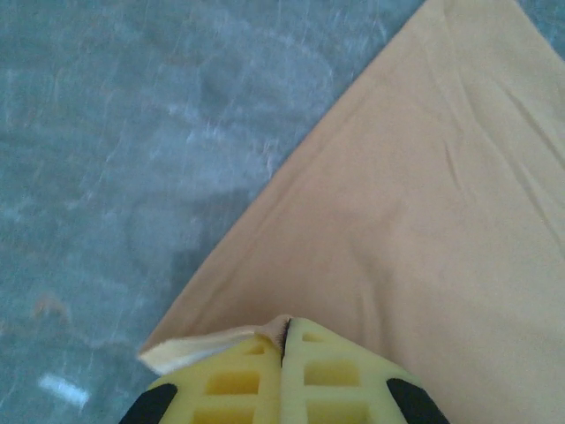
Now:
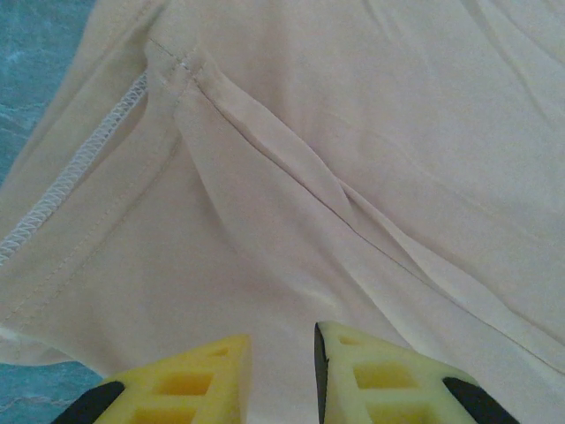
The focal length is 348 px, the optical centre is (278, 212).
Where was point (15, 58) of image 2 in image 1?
[140, 303]
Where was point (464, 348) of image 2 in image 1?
out of view
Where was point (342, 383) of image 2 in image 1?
on the gripper
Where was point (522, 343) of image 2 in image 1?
out of view
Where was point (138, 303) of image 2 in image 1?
out of view
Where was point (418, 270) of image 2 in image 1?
out of view
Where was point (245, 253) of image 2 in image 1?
out of view
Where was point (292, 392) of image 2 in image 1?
out of view
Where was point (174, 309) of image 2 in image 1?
out of view
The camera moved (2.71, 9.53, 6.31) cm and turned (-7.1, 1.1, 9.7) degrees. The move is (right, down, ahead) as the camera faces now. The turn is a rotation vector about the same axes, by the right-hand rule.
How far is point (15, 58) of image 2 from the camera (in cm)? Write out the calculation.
Match in image 1: (140, 303)
Lens distortion: small
Corrected for the turn = (140, 303) rotated by (7.1, -1.1, -9.7) degrees = (150, 281)
Parallax in y = 281 − 58 = 223 px
Pixels from centre = 281 − 212 = 69 px
Depth = (focal length × move down − pixels from centre × move ahead) ÷ parallax = (348 × 9.53 − 69 × 6.31) ÷ 223 = (3316.44 − 435.39) ÷ 223 = 2881.05 ÷ 223 = 12.9 cm
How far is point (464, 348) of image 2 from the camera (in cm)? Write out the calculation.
Match in image 1: out of view, so can't triangulate
Estimated depth ≈ 17.8 cm
